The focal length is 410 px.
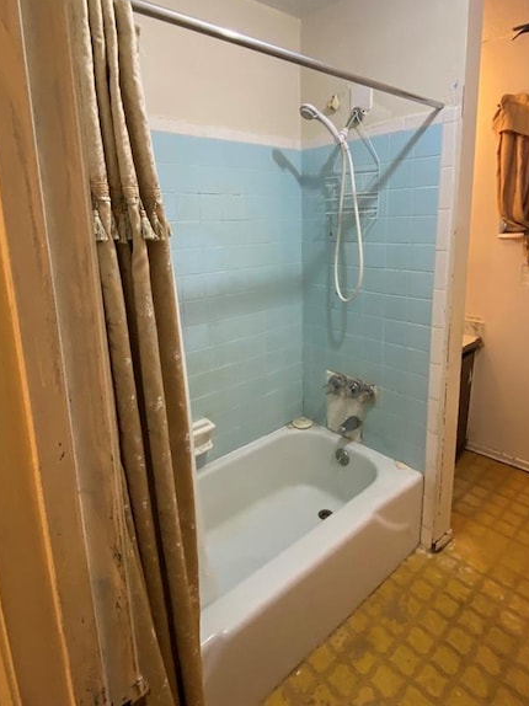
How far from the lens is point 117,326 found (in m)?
0.75

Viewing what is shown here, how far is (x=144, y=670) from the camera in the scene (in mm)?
861

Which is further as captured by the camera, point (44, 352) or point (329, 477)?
point (329, 477)

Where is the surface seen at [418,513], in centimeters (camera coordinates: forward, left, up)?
(189, -67, -68)

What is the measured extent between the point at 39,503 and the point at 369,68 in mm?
1915

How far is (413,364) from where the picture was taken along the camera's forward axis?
1787mm

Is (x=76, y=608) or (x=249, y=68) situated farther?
(x=249, y=68)

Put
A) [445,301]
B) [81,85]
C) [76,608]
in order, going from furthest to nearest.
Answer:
[445,301] > [81,85] > [76,608]

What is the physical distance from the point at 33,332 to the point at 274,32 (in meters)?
2.02

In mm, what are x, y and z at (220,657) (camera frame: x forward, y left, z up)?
(1247, 119, -819)

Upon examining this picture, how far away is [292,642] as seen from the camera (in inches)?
57.4

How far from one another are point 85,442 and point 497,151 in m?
2.47

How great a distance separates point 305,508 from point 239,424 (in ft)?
1.73

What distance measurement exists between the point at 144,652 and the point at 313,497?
1.43 meters

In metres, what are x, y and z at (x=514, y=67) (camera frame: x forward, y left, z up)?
(1.93, -1.27, 1.46)

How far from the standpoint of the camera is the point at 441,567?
186 cm

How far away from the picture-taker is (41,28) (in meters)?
0.32

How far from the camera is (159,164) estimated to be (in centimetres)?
152

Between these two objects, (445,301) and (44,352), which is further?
(445,301)

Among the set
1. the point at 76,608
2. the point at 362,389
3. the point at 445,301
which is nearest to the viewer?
the point at 76,608

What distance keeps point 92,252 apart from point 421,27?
1.71 m

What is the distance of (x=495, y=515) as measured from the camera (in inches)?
83.5

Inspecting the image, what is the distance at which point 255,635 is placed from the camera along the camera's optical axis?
1322mm
